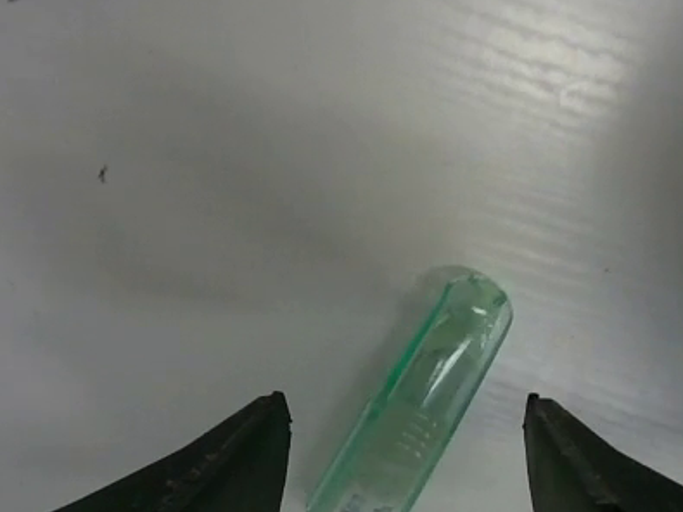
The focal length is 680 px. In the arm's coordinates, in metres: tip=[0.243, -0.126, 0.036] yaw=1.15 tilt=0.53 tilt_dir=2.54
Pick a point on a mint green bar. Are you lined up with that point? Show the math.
Mint green bar: pixel (365, 495)
Spot straight below the gripper: (397, 362)
Error right in the picture ≈ -0.010 m
Error up in the picture ≈ -0.037 m
Picture right, in the arm's axes = (cos(yaw), sin(yaw)) = (cos(1.15), sin(1.15)) = (0.408, 0.913)
Picture up, in the arm's axes = (-sin(yaw), cos(yaw)) = (-0.913, 0.408)
Move = error right · picture right + error up · picture up = -0.010 · (0.408, 0.913) + (-0.037) · (-0.913, 0.408) = (0.030, -0.024) m
Target = tip + move = (0.243, -0.126) + (0.030, -0.024) = (0.273, -0.150) m
Distance to move = √(0.030² + (-0.024)²) = 0.038 m
Lined up (within 0.02 m)? 0.038 ≥ 0.02, so no
